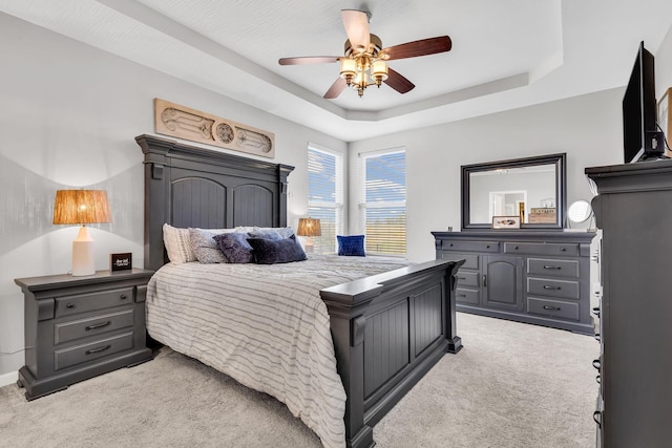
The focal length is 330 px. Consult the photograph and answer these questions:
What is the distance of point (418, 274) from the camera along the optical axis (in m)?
2.23

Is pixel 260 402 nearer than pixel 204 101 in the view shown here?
Yes

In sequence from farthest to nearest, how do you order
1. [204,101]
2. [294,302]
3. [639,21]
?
1. [204,101]
2. [639,21]
3. [294,302]

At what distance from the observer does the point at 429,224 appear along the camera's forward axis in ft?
16.1

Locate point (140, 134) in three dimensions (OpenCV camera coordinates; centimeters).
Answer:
(-181, -82, 303)

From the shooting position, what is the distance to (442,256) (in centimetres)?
434

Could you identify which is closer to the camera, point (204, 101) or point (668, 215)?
point (668, 215)

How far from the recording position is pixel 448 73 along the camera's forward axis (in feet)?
11.8

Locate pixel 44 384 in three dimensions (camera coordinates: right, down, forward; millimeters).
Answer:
(-1883, 1038, 2119)

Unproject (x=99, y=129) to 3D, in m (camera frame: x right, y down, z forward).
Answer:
(-2.00, -0.80, 2.77)

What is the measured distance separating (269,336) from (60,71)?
2.65 metres

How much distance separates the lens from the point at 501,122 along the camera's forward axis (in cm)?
431

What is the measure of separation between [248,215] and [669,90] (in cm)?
377

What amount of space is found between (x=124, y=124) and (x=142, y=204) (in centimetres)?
72

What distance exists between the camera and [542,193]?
3.96m

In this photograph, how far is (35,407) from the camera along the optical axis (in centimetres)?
199

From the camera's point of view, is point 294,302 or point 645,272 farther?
point 294,302

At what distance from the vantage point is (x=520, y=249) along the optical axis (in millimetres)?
3758

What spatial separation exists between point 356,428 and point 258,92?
3.41 meters

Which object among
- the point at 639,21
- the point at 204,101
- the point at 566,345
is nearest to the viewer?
the point at 639,21

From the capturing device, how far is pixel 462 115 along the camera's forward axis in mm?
4484

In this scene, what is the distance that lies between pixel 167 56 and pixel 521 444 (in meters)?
3.77

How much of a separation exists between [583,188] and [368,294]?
3.50 meters
